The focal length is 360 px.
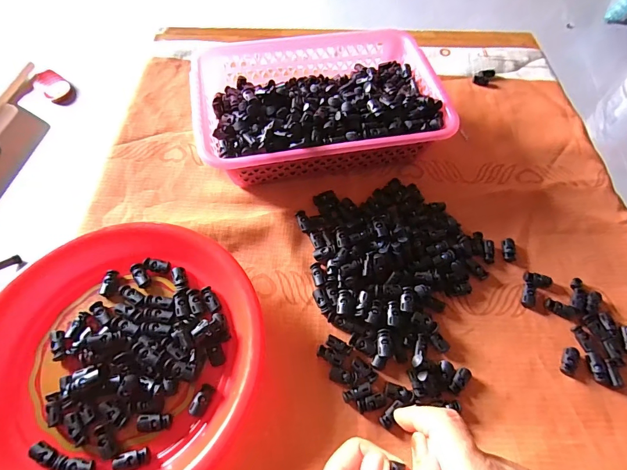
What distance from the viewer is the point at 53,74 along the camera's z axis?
4.131 feet

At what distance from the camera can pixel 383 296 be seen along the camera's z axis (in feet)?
1.239

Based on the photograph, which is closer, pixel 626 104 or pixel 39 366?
pixel 39 366

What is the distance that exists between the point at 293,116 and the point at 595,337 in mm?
403

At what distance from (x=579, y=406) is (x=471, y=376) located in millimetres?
105

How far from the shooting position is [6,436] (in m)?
0.303

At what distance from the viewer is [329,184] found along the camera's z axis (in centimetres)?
46.0

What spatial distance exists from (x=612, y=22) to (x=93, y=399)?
84.28 inches

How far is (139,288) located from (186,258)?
54 millimetres

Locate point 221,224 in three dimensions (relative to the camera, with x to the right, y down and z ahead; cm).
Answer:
(-10.8, -1.2, 42.4)

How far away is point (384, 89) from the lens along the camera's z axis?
465mm

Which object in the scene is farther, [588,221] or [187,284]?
[588,221]

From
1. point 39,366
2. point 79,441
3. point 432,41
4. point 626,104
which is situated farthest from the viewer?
point 626,104

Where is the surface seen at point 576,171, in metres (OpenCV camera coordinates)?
(0.357, -0.086, 0.491)

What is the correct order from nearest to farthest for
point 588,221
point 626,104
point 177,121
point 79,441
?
point 79,441
point 588,221
point 177,121
point 626,104

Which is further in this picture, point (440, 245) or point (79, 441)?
point (440, 245)

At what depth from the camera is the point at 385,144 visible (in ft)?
1.366

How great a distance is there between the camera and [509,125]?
1.747ft

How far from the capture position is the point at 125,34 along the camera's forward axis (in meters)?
1.358

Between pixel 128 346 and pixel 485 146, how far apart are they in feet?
1.666

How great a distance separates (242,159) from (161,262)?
140mm

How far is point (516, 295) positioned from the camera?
0.400m

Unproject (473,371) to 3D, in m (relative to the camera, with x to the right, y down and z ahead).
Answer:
(0.160, 0.136, 0.360)
